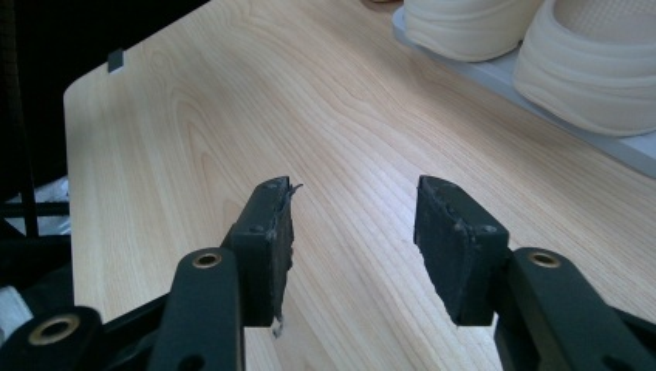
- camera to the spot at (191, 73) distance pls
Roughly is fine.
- 0.36 m
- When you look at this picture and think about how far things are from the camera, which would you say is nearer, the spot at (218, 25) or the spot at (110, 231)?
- the spot at (110, 231)
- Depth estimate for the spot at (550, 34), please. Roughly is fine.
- 0.17 m
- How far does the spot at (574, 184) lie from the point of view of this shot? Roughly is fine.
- 0.18 m
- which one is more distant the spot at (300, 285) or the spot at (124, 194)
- the spot at (124, 194)
